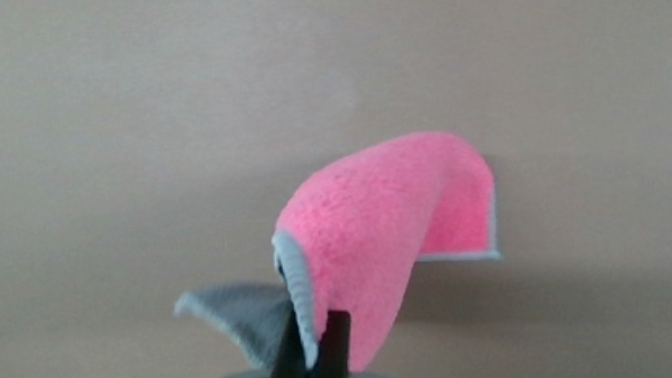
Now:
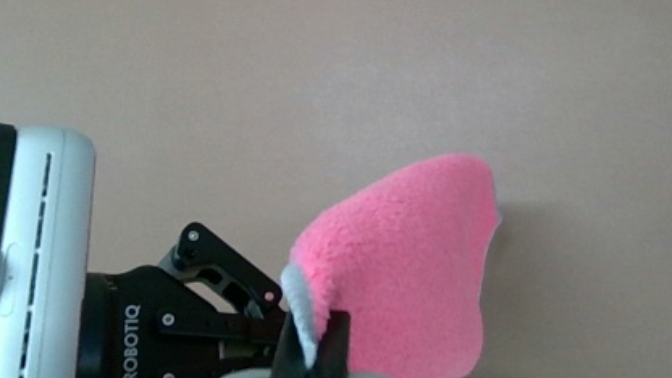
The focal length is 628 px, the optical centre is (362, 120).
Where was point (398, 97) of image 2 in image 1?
[53, 181]
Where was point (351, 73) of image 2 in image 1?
out of view
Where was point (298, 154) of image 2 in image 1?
out of view
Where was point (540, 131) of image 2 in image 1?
[224, 236]
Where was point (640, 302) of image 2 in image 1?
out of view
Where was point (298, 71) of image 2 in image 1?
out of view
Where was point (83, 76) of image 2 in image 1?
out of view
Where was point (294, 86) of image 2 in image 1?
out of view
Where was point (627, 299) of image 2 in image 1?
out of view
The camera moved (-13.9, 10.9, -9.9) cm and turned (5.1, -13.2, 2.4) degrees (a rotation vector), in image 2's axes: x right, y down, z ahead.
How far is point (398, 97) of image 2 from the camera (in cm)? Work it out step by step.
Same point in image 1: (53, 181)
Lens distortion: small
With the camera's turn undone = (53, 181) rotated by (-5.1, 13.2, -2.4) degrees = (218, 240)
Disparity in x = 218 - 398 = -180 px
Pixels from centre = 218 - 362 = -144 px
Depth = (focal length * move right - pixels from centre * move ahead) / disparity = (628 * (-13.9) - (-144) * (-9.9)) / (-180) = (-8729.2 - 1425.6) / (-180) = -10154.8 / (-180) = 56.4 cm
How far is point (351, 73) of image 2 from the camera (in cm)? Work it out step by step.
Same point in image 1: out of view, so can't triangulate
Estimated depth ~ 57.4 cm
